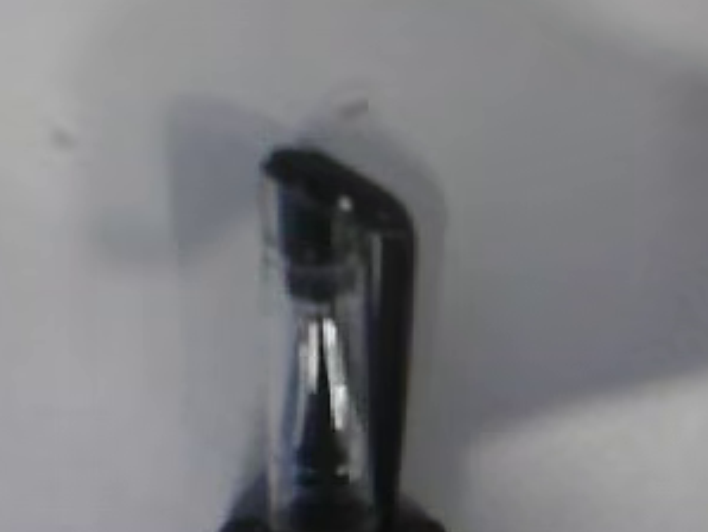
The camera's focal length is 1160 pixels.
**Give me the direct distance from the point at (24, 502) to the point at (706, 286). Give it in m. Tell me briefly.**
Around 0.071m.

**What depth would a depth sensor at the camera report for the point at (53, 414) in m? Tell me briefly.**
It's 0.116m away.

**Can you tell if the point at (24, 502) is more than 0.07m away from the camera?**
Yes.

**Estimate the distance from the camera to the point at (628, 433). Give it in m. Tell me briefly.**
It's 0.115m away.

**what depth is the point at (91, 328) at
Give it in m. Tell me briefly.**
Close to 0.112m.

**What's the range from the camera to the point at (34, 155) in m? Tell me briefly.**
About 0.106m from the camera.

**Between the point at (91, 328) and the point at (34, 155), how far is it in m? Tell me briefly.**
0.018m or so.

